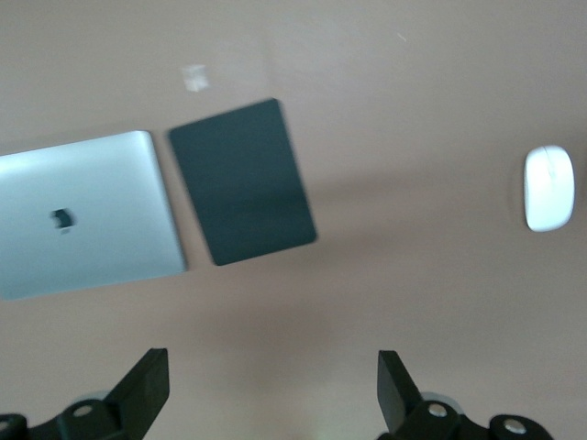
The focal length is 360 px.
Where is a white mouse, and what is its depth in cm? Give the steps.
Location: (548, 179)
Edges: (549, 146), (549, 230)
Apparent size = 230 - 146 = 84 px
Real size ≈ 12.0 cm
Distance = focal length × real size / apparent size = 360 × 12.0 / 84 = 51.4 cm
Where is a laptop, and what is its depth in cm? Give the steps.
Location: (86, 219)
Edges: (71, 144), (93, 286)
Apparent size = √((93 - 71)² + (286 - 144)²) = 144 px
Real size ≈ 21.2 cm
Distance = focal length × real size / apparent size = 360 × 21.2 / 144 = 53.0 cm
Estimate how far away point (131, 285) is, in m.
0.549
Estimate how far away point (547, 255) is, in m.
0.516
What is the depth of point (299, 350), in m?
0.575
